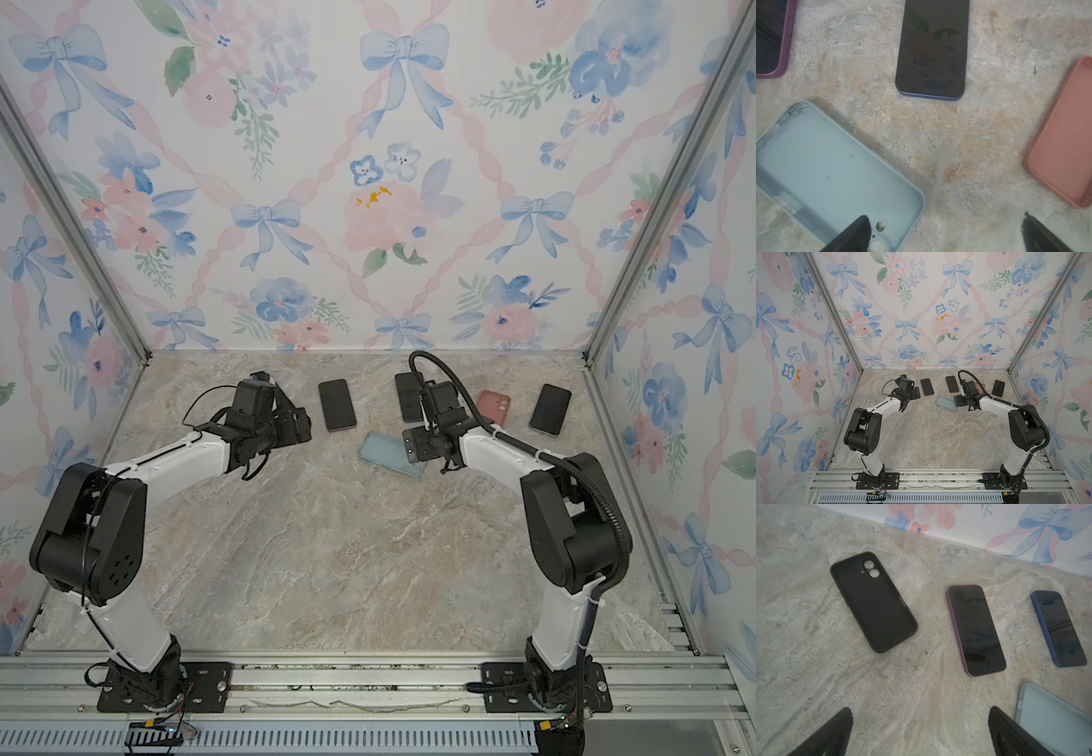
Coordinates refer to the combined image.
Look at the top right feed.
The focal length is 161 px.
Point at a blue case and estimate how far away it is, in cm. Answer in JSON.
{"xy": [828, 168], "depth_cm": 14.8}
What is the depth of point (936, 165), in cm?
15.7
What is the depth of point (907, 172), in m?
0.15
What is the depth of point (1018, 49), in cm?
18.9
